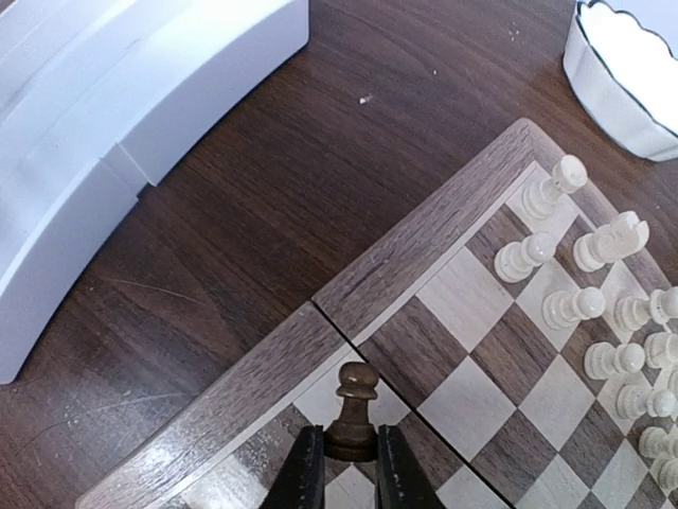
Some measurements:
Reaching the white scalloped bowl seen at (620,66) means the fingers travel 195 mm right, 136 mm up and 156 mm forward.
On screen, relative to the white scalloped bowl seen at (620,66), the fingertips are lower.
